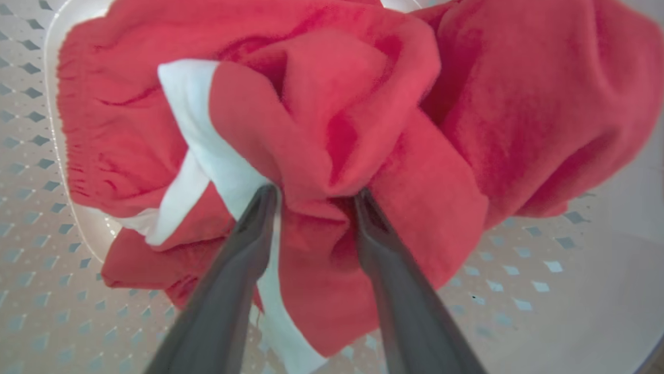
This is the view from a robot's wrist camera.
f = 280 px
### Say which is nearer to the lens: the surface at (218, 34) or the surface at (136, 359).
The surface at (218, 34).

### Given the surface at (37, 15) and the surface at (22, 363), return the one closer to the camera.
The surface at (22, 363).

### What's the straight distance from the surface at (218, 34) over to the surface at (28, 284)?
About 13.8 centimeters.

